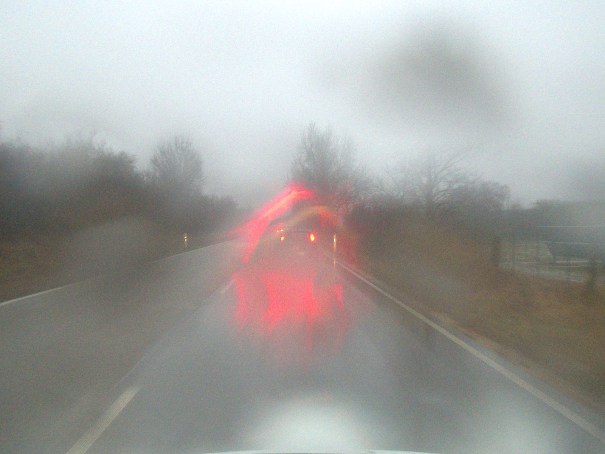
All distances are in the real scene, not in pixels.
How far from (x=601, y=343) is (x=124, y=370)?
659 centimetres

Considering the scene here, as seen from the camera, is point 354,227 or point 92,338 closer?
point 92,338

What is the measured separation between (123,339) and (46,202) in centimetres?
1890

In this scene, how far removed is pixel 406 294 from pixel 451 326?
14.7ft

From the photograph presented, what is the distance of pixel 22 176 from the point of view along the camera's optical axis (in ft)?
80.7

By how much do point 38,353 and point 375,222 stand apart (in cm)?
3093

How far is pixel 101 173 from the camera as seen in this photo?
32548 mm

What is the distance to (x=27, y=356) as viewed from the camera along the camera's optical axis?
7.07 metres

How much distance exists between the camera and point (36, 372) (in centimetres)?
636

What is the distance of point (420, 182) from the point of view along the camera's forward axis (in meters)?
30.6

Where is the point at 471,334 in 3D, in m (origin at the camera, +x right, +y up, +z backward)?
(2.54, -1.54, -9.20)

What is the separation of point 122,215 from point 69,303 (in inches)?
966

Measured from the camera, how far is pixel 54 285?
1505 centimetres

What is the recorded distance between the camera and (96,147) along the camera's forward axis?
1284 inches

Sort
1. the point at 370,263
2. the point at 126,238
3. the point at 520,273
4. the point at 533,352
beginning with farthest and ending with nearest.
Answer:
the point at 126,238, the point at 370,263, the point at 520,273, the point at 533,352

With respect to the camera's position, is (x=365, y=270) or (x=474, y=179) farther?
(x=474, y=179)

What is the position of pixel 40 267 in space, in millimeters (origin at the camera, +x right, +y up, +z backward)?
(-8837, -1307, -20534)

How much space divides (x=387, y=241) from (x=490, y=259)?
42.8ft

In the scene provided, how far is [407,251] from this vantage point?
99.7ft

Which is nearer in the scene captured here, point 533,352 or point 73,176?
point 533,352

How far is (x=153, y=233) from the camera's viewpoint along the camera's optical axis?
146ft

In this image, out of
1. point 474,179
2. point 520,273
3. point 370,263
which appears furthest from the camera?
point 474,179

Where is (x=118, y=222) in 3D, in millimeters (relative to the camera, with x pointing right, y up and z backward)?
(-10633, 268, -35168)
